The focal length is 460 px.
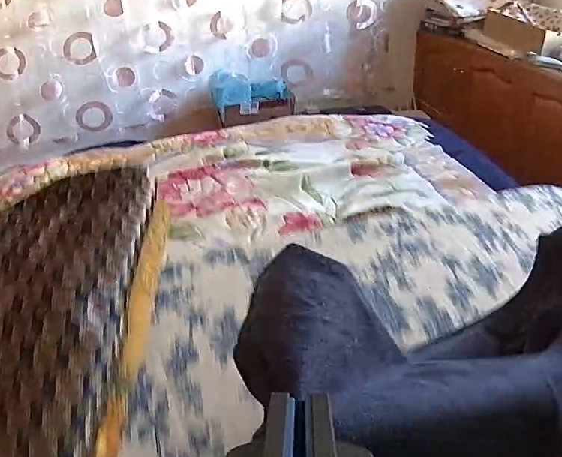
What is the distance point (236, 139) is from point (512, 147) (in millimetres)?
1108

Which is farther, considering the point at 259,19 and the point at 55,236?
the point at 259,19

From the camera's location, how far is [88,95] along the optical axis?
1.802m

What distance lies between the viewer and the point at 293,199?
104.4 centimetres

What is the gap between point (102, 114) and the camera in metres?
1.860

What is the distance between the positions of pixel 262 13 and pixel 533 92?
3.766 feet

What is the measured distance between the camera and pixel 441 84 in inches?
80.84

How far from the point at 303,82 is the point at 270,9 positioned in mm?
377

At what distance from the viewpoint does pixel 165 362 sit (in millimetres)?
293

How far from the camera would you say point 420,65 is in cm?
215.8

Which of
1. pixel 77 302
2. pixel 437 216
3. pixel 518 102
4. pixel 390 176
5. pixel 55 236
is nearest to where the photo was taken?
pixel 77 302

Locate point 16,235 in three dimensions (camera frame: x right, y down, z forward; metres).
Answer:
(-0.204, -0.002, 0.319)

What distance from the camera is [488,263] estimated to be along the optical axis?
0.386 m

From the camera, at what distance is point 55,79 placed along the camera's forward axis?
172.0 centimetres

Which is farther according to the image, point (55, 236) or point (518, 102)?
point (518, 102)

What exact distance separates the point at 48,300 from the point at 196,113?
6.037 feet

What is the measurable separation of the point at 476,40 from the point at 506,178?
921mm

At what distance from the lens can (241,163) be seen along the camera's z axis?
3.994ft

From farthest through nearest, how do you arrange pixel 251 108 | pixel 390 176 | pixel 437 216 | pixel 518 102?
pixel 251 108 > pixel 518 102 > pixel 390 176 > pixel 437 216

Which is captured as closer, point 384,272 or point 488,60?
point 384,272

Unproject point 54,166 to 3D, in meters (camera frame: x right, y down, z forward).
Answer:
(-0.645, -0.197, 1.218)

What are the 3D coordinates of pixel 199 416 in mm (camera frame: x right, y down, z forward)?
(-49, 109, 257)

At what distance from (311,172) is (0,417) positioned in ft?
3.360
